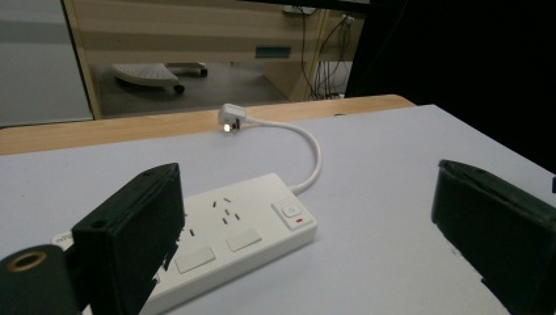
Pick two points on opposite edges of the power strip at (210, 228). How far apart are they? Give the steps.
Actual size ≈ 8.7 cm
Edge pixels: (195, 196), (233, 278)
Size in the image = √((233 − 195)² + (278 − 196)²) = 90 px
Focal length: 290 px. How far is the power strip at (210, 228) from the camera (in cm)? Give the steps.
Distance = focal length × actual size ÷ size in the image = 290 × 8.7 ÷ 90 = 28.0 cm
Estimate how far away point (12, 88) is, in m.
1.130
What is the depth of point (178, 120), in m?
0.467
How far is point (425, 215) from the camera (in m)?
0.354
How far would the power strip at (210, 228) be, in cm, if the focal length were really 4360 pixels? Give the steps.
Distance = focal length × actual size ÷ size in the image = 4360 × 8.7 ÷ 90 = 421.5 cm
